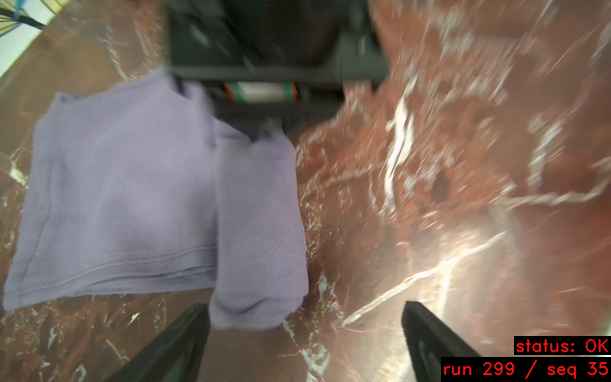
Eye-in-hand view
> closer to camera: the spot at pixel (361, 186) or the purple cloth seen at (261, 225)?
The purple cloth seen at (261, 225).
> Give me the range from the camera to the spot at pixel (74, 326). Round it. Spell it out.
Twenty-one centimetres.
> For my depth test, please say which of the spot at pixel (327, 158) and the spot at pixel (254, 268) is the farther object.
The spot at pixel (327, 158).
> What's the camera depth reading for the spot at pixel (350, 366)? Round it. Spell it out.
Seventeen centimetres.
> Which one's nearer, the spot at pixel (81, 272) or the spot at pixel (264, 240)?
The spot at pixel (264, 240).
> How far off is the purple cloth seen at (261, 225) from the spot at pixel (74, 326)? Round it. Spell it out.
Twenty-three centimetres.
